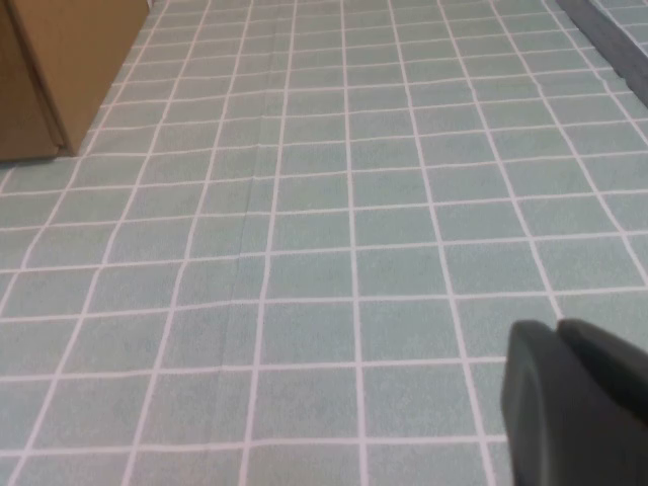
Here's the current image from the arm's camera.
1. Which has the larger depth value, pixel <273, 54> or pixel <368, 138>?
pixel <273, 54>
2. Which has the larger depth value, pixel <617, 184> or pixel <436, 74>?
pixel <436, 74>
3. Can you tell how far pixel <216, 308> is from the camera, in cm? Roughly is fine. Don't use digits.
thirty-two centimetres
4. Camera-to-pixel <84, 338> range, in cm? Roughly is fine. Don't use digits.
thirty-one centimetres
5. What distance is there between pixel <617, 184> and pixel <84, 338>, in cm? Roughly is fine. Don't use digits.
thirty-two centimetres
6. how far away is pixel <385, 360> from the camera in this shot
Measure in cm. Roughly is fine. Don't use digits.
twenty-nine centimetres
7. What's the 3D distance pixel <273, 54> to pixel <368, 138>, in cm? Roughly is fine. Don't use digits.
eighteen centimetres
